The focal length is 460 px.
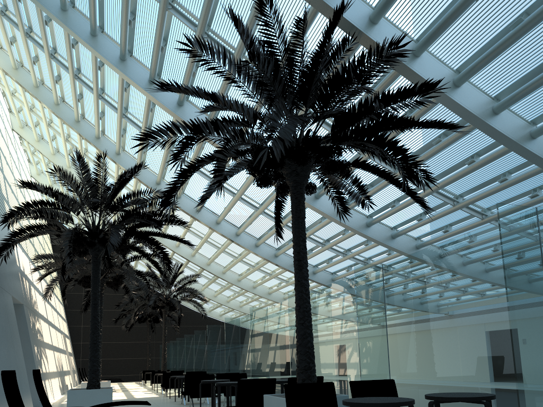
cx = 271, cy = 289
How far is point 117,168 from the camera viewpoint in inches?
777

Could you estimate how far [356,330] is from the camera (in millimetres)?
8083

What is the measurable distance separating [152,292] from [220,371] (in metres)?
10.2

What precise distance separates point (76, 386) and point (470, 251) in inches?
1147

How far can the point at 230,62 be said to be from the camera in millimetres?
6828

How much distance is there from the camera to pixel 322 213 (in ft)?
46.9

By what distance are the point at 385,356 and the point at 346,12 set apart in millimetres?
5858

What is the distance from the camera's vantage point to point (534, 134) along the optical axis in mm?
8889

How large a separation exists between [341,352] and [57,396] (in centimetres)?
1425

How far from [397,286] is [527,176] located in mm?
5398

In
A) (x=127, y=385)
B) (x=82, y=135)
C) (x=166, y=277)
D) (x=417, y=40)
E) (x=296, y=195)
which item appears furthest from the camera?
(x=127, y=385)

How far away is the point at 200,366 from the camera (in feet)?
66.4

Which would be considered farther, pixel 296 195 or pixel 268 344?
pixel 268 344

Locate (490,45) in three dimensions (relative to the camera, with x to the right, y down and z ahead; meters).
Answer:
(3.78, -4.20, 7.97)

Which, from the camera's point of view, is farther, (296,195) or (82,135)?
(82,135)

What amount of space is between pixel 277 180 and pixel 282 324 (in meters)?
4.30

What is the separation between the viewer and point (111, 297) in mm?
35436

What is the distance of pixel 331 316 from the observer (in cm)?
903

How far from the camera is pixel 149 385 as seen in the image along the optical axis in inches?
1117

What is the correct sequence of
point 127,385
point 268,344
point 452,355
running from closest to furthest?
point 452,355, point 268,344, point 127,385

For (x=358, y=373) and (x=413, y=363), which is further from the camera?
(x=358, y=373)

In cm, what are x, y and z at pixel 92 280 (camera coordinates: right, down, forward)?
(-459, -23, 1185)

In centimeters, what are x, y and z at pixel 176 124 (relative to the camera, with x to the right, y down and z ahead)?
(-147, -255, 715)
